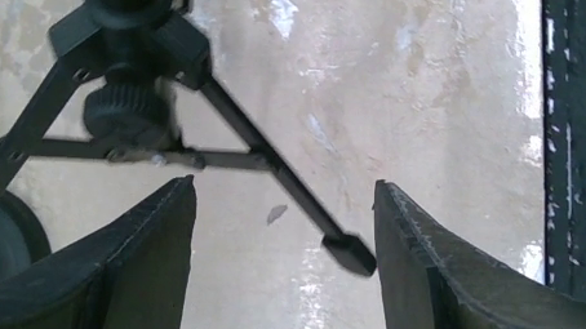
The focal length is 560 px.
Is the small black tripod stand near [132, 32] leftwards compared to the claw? yes
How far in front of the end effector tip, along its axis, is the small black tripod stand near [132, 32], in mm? 20
